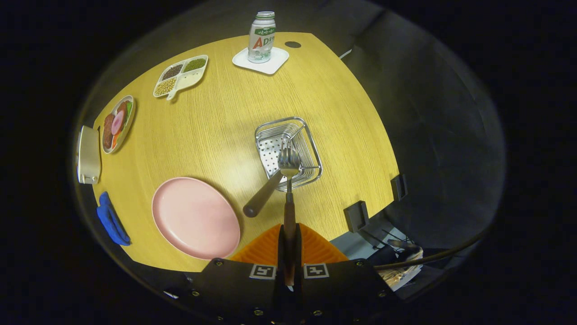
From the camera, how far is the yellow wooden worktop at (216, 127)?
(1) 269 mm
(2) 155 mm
1
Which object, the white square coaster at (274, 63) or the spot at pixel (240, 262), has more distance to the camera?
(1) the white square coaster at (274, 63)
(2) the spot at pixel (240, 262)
1
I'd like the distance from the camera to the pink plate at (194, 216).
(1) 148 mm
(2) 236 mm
2
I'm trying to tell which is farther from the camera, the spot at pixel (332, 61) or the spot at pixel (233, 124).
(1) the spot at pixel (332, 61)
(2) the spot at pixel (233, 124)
1
